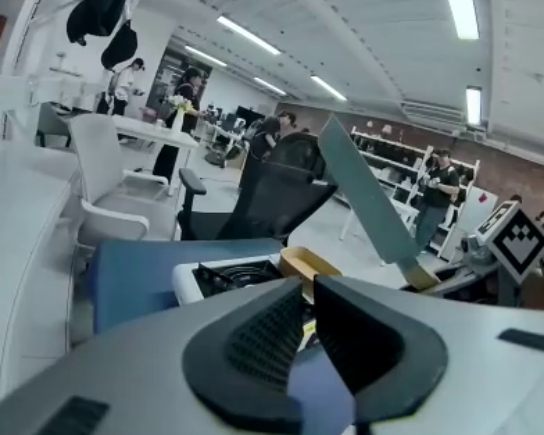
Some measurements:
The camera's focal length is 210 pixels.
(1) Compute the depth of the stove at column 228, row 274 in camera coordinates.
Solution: ~1.7 ft
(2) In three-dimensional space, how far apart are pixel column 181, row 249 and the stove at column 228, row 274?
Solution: ~0.8 ft
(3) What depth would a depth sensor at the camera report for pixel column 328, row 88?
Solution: ~13.0 ft
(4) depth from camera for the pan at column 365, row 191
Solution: ~0.7 ft
